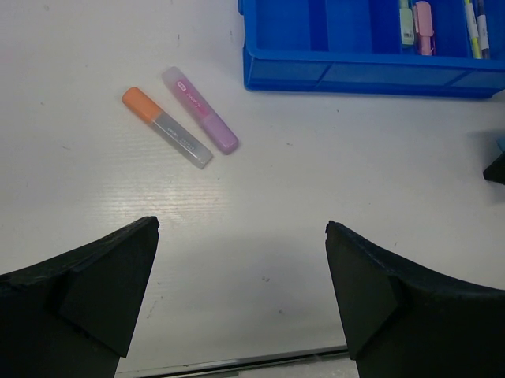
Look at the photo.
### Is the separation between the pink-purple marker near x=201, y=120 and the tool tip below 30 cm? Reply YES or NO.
YES

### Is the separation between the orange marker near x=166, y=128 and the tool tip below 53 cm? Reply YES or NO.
YES

